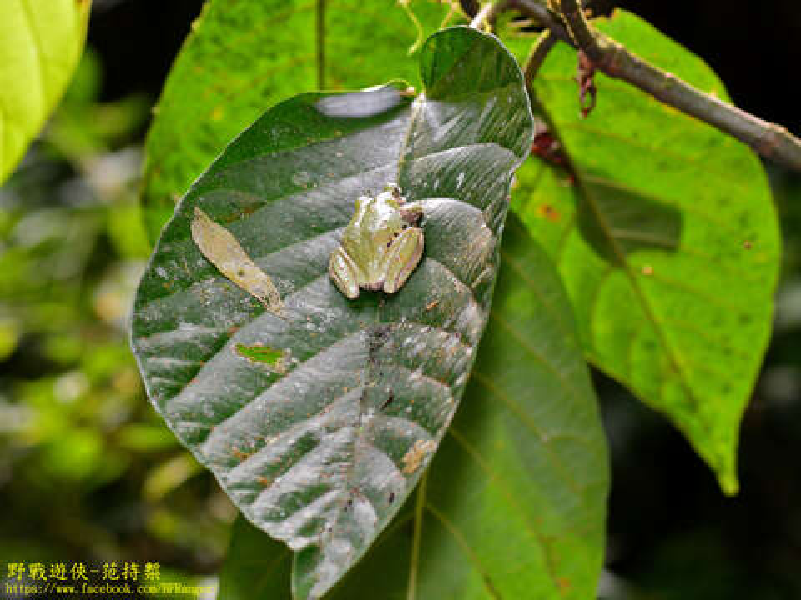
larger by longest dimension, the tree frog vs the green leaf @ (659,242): The green leaf
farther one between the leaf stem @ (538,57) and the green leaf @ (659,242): The green leaf
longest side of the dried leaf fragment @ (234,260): 3.2 cm
